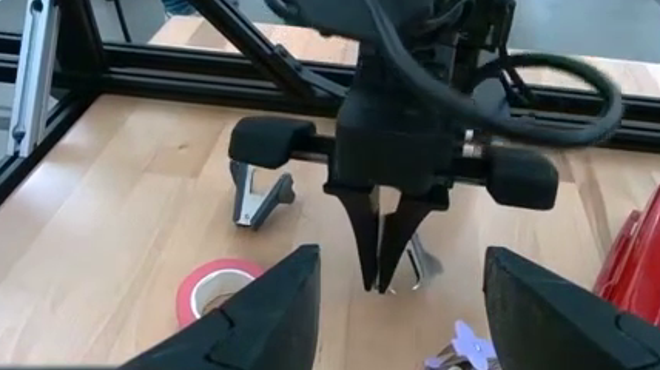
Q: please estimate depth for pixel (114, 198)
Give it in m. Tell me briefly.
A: In camera coordinates, pixel (114, 198) has a depth of 0.411 metres.
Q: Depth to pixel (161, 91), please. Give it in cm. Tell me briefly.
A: The z-distance from the camera to pixel (161, 91) is 50.9 centimetres.
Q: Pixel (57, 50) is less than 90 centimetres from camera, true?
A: Yes.
